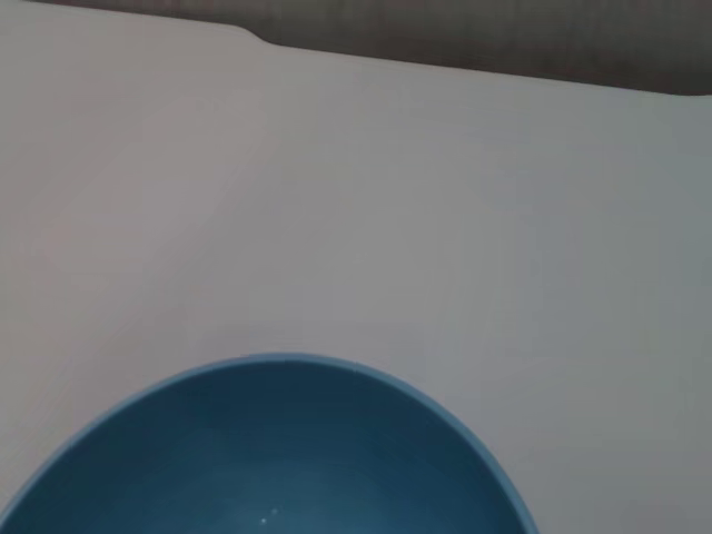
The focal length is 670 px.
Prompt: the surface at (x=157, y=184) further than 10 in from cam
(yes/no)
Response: yes

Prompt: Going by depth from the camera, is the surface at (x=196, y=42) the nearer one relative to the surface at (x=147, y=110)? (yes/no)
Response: no

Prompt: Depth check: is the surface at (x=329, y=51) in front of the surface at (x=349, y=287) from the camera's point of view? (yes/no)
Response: no

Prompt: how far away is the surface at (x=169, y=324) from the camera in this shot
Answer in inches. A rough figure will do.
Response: 13 in

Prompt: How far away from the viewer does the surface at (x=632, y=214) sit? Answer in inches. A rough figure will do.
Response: 15 in

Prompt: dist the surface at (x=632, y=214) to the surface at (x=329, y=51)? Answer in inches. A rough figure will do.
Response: 12 in

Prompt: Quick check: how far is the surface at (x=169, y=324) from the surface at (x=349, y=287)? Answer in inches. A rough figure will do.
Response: 4 in

